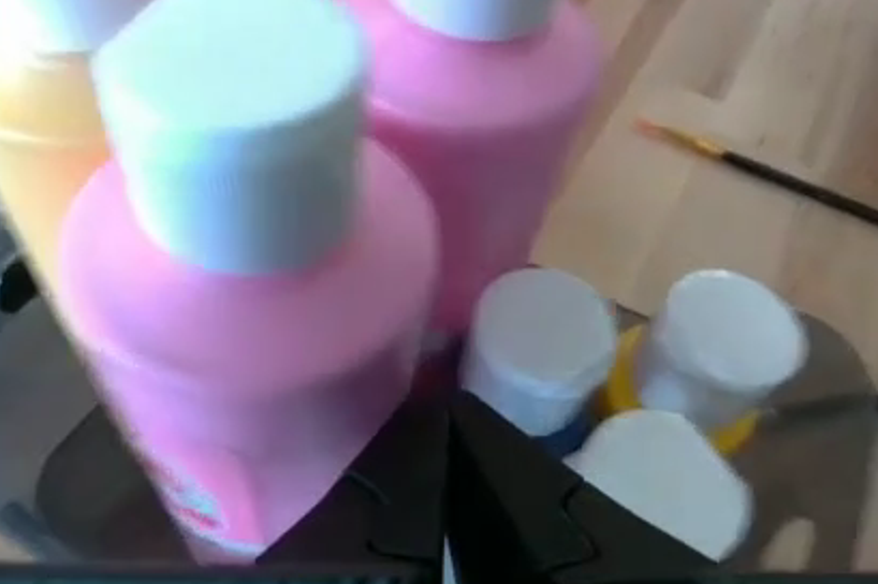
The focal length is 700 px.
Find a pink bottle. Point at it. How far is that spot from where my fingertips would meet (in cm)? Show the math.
Where the fingertips would meet: pixel (444, 434), depth ≈ 11.0 cm
Pink bottle: pixel (250, 239), depth ≈ 7.7 cm
Ahead = object depth - fingertip depth = 7.7 - 11.0 = -3.3 cm
Right of the fingertips ≈ -2.5 cm
Down from the fingertips ≈ -2.7 cm
Straight-line distance = √(ahead² + right² + down²) = √((-3.3)² + (-2.5)² + (-2.7)²) = 4.9 cm
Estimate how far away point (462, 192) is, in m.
0.119
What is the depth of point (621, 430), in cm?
11.7
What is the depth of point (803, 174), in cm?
31.1
